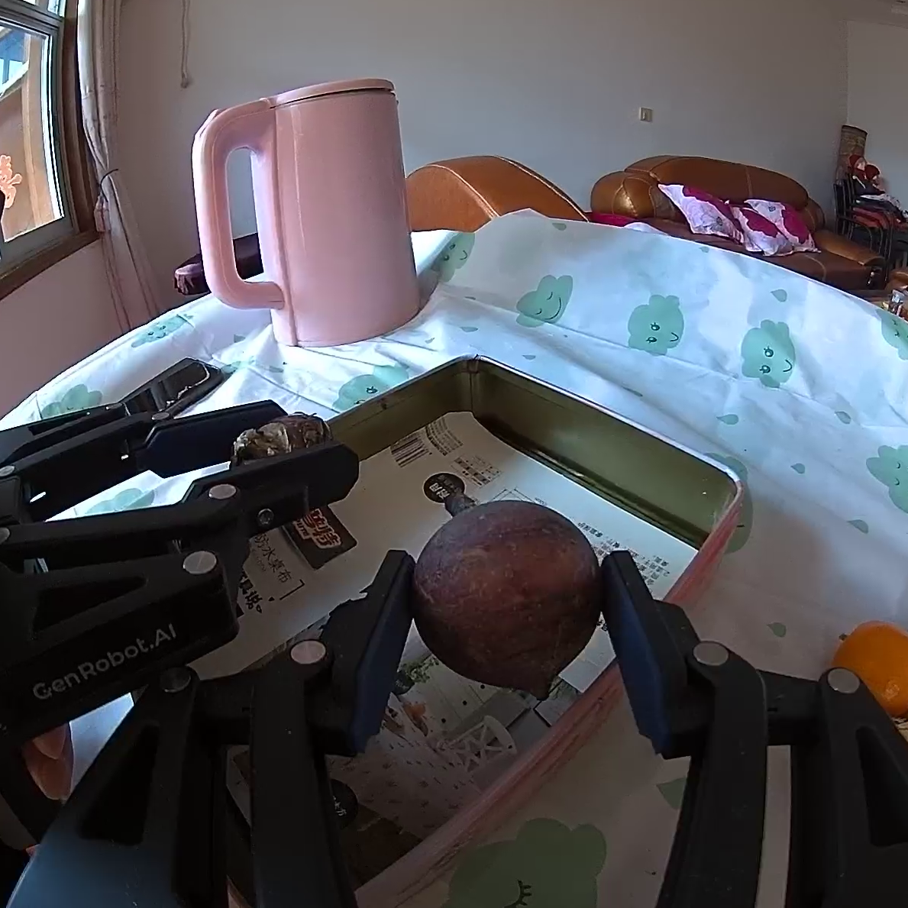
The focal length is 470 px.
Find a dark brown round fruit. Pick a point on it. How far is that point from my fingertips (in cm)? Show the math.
Where the fingertips would meet: at (509, 570), depth ≈ 12.9 cm
Dark brown round fruit: at (505, 578), depth ≈ 9.6 cm
Ahead = object depth - fingertip depth = 9.6 - 12.9 = -3.3 cm
Right of the fingertips ≈ -0.1 cm
Down from the fingertips ≈ -0.8 cm
Total distance = sqrt(ahead^2 + right^2 + down^2) = sqrt((-3.3)^2 + (-0.1)^2 + (-0.8)^2) = 3.4 cm
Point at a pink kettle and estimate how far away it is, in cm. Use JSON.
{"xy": [323, 147], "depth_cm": 27.5}
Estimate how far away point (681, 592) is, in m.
0.125
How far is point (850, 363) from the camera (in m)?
0.282
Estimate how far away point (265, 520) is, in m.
0.106
